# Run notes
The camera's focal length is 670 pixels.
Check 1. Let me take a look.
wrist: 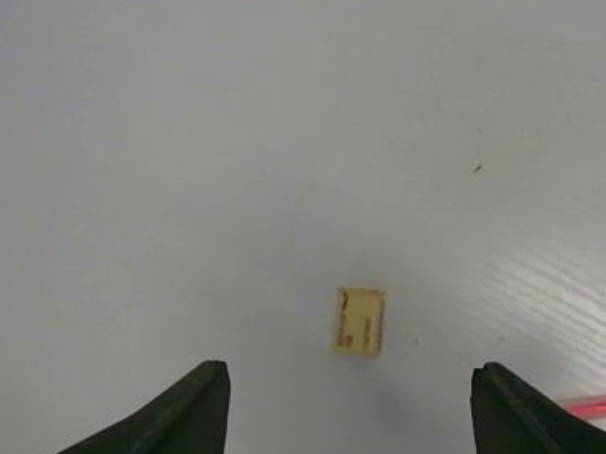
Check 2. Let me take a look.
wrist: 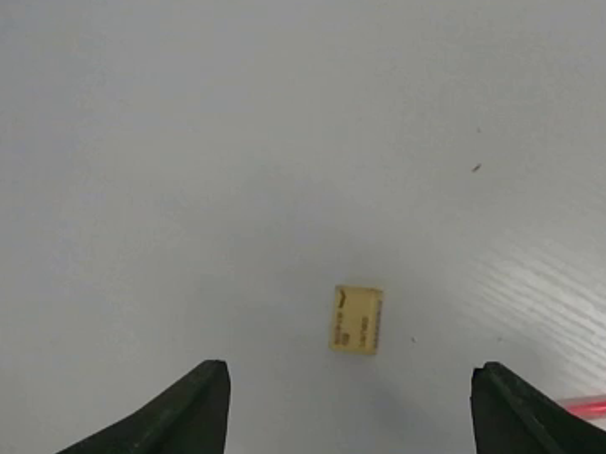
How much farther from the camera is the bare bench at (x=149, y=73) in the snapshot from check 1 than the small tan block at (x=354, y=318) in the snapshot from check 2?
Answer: 0.058 m
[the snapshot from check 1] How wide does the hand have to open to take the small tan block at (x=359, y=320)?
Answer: approximately 0.022 m
